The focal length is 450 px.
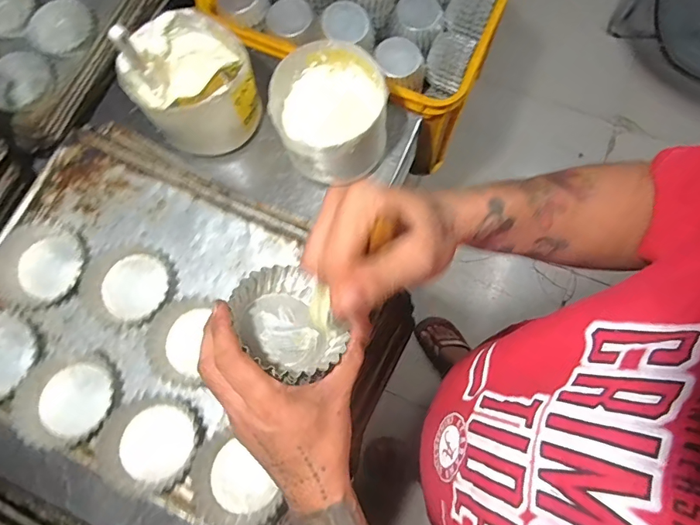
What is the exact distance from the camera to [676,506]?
21.6 centimetres

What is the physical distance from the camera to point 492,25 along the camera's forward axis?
79.4 cm

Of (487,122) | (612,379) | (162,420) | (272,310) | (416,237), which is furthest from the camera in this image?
(487,122)

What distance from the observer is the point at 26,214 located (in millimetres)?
582

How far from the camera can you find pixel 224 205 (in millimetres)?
571

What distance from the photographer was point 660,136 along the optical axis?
1.585 metres

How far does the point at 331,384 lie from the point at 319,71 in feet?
1.779

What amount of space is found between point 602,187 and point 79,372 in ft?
1.909

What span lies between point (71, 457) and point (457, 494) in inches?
16.03

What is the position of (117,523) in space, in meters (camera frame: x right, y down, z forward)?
(-0.324, 0.364, 0.647)

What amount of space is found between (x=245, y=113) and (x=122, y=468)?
50.8 cm

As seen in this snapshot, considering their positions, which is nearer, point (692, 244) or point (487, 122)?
point (692, 244)

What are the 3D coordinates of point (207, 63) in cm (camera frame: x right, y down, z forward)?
(-22.6, -31.7, 72.9)

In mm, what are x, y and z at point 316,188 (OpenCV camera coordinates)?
(-55, -125, 757)

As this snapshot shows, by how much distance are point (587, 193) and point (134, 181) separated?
528mm

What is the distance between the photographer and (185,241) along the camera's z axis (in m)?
0.575

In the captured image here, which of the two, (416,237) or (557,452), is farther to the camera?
(557,452)

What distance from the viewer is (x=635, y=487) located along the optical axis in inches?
9.40

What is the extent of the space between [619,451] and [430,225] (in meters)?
0.174

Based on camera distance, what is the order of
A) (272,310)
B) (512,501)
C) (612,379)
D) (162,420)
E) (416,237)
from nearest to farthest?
1. (416,237)
2. (612,379)
3. (512,501)
4. (272,310)
5. (162,420)

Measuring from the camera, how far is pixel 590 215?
13.82 inches

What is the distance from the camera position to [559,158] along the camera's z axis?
162.1cm

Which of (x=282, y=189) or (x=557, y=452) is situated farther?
(x=282, y=189)
